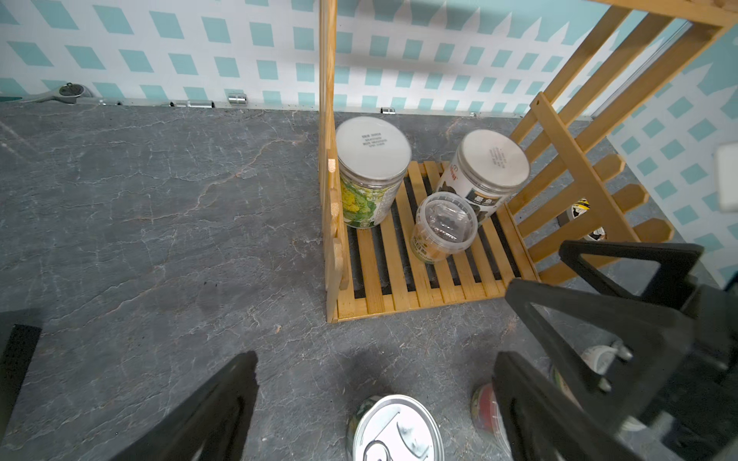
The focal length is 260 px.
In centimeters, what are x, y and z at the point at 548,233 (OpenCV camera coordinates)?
(28.7, 1.6, 42.2)

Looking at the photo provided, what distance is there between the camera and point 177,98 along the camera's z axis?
1.404 feet

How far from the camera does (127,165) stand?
1.115ft

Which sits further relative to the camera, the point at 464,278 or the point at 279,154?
the point at 279,154

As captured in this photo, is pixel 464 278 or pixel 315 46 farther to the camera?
pixel 315 46

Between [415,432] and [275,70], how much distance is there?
49.1 cm

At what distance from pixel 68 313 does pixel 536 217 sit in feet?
1.788

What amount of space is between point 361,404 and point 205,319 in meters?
0.183

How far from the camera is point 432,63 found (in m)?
0.470

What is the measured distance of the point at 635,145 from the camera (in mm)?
613

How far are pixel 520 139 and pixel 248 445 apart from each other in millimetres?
474

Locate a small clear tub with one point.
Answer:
[445, 223]

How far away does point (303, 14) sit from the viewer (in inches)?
14.52

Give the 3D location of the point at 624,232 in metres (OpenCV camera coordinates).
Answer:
(0.251, 0.009, 0.257)

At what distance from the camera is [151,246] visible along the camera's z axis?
0.981 feet

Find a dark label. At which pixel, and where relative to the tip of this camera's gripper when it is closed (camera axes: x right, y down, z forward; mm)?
(484, 201), offset (131, -74, 208)

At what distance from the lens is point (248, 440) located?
237mm

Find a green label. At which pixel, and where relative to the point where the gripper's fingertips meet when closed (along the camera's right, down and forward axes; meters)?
(364,203), offset (-0.009, -0.071, 0.189)

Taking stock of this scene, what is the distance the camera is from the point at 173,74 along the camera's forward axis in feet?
1.307

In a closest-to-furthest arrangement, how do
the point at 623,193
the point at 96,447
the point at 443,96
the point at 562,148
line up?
1. the point at 96,447
2. the point at 623,193
3. the point at 562,148
4. the point at 443,96
